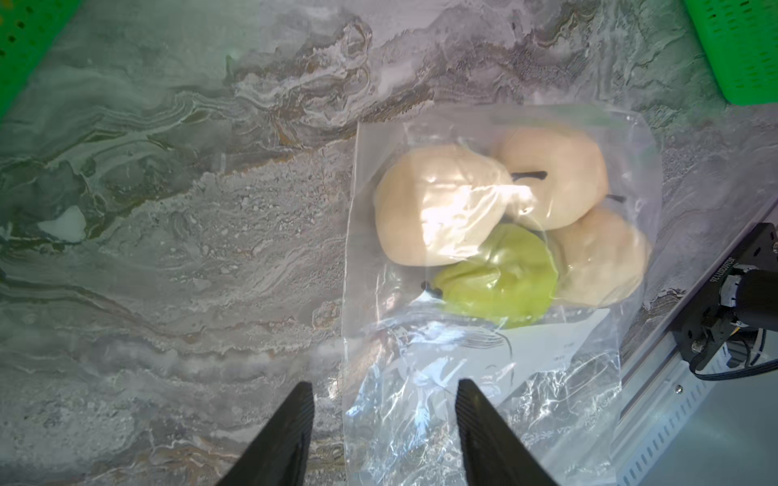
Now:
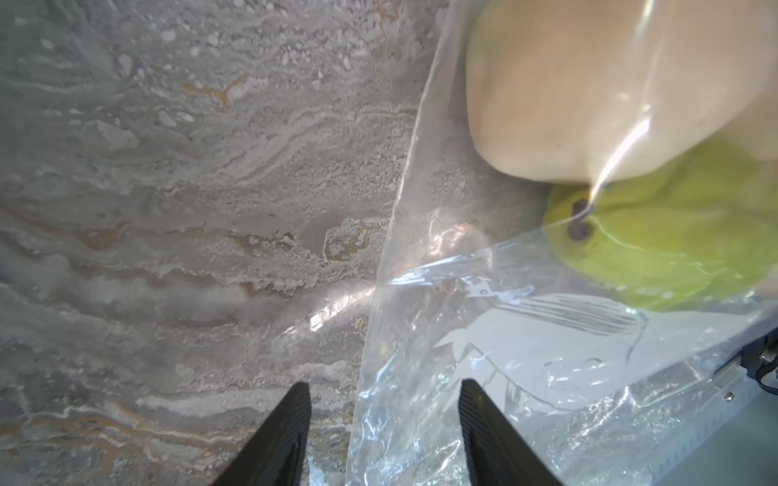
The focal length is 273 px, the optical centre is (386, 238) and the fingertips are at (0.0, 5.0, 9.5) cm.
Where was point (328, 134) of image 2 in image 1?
[307, 258]
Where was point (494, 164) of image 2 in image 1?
[395, 259]
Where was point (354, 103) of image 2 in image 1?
[319, 239]
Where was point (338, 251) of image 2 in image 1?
[321, 322]
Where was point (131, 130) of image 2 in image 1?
[208, 279]
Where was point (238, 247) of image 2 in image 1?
[263, 329]
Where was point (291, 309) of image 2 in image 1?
[297, 362]
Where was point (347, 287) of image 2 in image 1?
[330, 343]
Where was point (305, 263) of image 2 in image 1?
[302, 332]
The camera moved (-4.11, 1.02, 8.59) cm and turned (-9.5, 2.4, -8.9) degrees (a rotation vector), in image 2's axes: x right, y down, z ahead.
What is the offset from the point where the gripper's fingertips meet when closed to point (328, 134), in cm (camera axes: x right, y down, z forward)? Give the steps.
In image 1: (307, 258)
Lens distortion: small, but non-square pixels can throw off triangulation
Estimated depth ≈ 10.8 cm
Right of the camera ≈ -2.3 cm
Down from the camera ≈ -3.9 cm
Offset = (right, down, depth) - fingertips = (-2.3, -3.9, 10.8) - (0.0, 5.0, 9.5) = (-2.3, -8.9, 1.3) cm
Would closing now pinch that exact spot? no
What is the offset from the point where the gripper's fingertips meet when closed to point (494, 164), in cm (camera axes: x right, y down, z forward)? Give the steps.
In image 1: (395, 259)
Lens distortion: small
Corrected for the turn = (395, 259) rotated by (9.5, -2.4, 8.9) degrees = (384, 214)
Parallax in x = 384 - 494 = -110 px
Pixels from centre = 384 - 386 = -2 px
Depth = (focal length × move right - pixels from centre × move ahead) / parallax = (273 × (-4.11) - (-2) × 8.59) / (-110) = (-1122.03 - (-17.18)) / (-110) = -1104.85 / (-110) = 10.0 cm
Right of the camera ≈ 4.0 cm
Down from the camera ≈ -2.5 cm
Offset = (right, down, depth) - fingertips = (4.0, -2.5, 10.0) - (0.0, 5.0, 9.5) = (4.0, -7.5, 0.5) cm
Would closing now pinch that exact spot? no
